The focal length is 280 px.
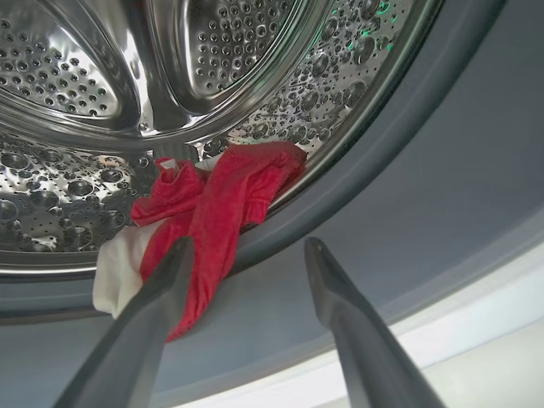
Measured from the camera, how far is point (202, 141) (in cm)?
37.9

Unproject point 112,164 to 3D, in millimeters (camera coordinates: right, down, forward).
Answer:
(-203, -50, 339)

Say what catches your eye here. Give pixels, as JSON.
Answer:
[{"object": "red clothes", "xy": [220, 198]}, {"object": "grey rubber ring", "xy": [430, 198]}]

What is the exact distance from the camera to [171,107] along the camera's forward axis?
1.219ft

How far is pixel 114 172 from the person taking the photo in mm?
332

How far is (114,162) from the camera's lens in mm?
342

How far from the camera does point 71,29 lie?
29.0 centimetres

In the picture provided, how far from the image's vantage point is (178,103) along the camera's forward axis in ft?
1.22

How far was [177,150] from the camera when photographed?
366 mm

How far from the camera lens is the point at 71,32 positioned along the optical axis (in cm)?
29.2
